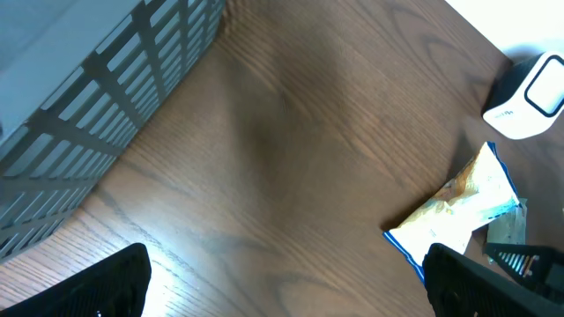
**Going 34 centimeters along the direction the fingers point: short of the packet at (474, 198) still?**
No

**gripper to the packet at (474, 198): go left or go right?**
Right

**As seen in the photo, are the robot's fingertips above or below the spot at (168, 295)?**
Above

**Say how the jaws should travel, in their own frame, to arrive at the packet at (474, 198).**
26.3 centimeters to the right, 14.9 centimeters down, 25.8 centimeters forward

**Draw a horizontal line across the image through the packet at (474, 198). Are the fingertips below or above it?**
Below

